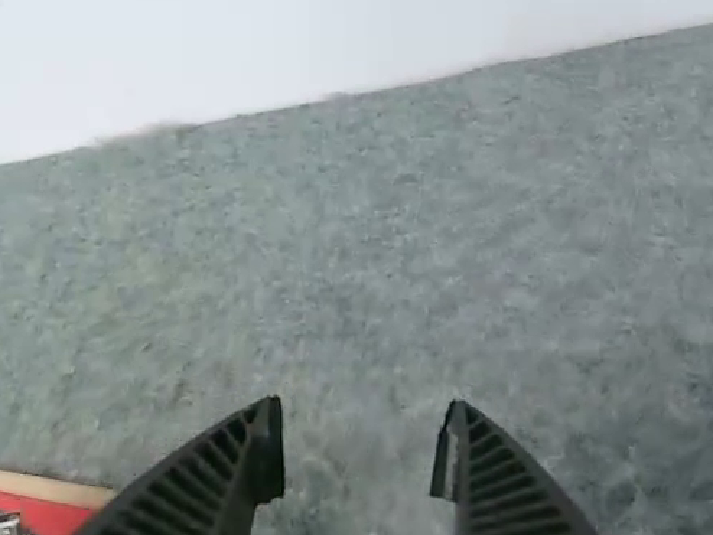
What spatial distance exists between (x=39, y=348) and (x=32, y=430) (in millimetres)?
52

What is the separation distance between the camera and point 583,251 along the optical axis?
33.5cm

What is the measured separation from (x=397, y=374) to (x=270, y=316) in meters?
0.077

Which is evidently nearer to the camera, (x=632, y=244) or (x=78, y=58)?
(x=632, y=244)

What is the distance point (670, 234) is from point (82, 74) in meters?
0.373

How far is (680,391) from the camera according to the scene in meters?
0.282

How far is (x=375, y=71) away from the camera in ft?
1.476

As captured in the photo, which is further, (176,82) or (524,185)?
(176,82)

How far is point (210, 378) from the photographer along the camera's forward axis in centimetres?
32.6

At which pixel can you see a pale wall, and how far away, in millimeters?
(292,18), 418 millimeters

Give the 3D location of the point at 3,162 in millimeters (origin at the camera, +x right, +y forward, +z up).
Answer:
(-262, 480, 78)

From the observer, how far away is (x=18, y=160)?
47.7cm

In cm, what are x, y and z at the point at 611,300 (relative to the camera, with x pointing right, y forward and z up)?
(12.2, 31.5, -1.6)

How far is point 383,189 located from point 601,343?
151 mm

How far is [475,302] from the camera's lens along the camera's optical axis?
1.074ft

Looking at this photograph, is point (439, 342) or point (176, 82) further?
point (176, 82)

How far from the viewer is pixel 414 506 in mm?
272

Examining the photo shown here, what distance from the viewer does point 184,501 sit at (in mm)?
93
